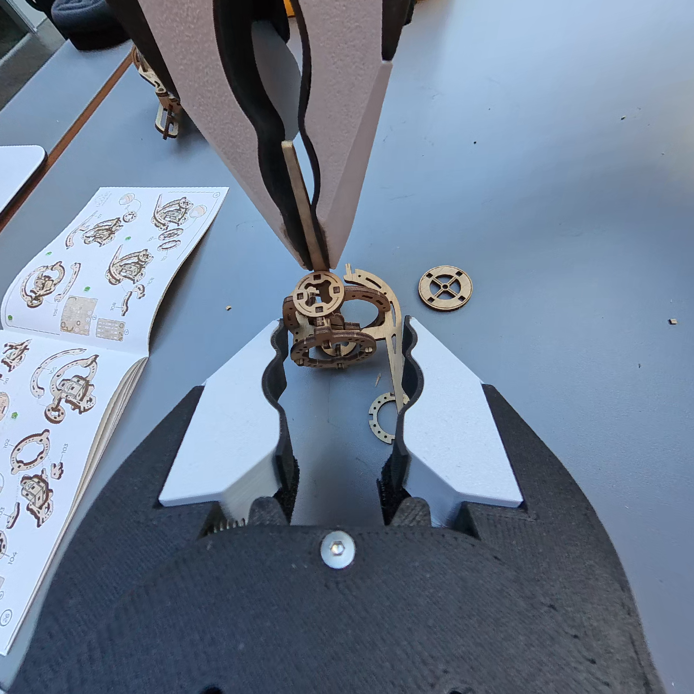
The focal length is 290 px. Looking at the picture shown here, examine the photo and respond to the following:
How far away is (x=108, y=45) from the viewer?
40.1cm

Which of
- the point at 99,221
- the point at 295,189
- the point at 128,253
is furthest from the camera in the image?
the point at 99,221

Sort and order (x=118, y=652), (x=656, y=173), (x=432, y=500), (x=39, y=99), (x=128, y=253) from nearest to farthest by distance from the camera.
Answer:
(x=118, y=652)
(x=432, y=500)
(x=656, y=173)
(x=128, y=253)
(x=39, y=99)

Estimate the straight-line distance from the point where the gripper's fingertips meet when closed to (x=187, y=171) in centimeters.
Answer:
22.9

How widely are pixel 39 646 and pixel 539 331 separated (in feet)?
0.621

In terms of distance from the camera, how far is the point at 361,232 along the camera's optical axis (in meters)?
0.199

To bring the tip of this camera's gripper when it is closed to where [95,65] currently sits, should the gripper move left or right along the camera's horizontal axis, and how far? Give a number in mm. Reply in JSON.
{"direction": "left", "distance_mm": 335}

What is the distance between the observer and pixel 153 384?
0.183 metres

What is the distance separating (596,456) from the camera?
127 millimetres

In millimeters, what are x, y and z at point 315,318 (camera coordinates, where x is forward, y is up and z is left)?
(119, 12, 13)

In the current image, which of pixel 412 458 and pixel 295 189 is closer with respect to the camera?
pixel 412 458

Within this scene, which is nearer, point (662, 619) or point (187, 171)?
point (662, 619)

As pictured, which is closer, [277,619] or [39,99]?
[277,619]

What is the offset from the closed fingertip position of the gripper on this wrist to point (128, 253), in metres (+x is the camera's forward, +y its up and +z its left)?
(0.069, 0.057, 0.166)

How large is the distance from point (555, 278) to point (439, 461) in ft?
0.481

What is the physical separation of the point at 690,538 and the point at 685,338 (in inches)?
3.41

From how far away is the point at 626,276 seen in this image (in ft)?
0.507

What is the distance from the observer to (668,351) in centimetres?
13.7

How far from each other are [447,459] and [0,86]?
14.679ft

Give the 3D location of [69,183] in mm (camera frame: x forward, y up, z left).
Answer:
(288, 162, 275)

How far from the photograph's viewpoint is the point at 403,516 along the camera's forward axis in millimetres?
58

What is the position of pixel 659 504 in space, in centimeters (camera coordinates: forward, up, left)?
(11.7, -6.3, -12.5)

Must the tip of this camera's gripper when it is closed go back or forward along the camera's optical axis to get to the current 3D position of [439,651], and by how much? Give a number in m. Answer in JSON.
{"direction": "back", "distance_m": 0.113}

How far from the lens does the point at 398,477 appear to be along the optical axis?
77mm

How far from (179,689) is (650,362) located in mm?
196

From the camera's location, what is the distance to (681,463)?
0.121 m

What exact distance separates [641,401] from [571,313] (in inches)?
1.95
